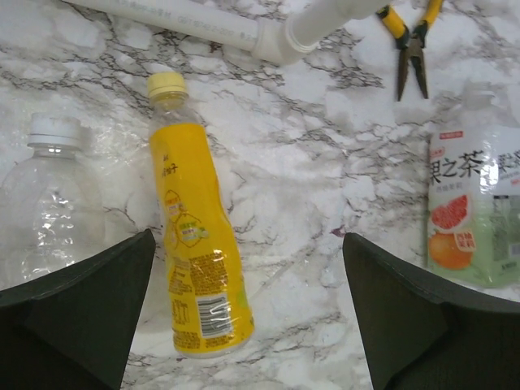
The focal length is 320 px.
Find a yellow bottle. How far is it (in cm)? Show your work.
Pixel: (195, 244)
Edges: (183, 79), (216, 353)
Apparent size = sqrt((216 - 183)**2 + (353 - 79)**2) = 276 px
True size ~ 21.4 cm
Distance from the camera = focal length * true size / apparent size = 320 * 21.4 / 276 = 24.8 cm
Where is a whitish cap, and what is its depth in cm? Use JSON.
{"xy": [55, 130], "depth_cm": 25.1}
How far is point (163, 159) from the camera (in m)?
0.23
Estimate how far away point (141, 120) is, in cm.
27.3
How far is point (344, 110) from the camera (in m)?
0.34
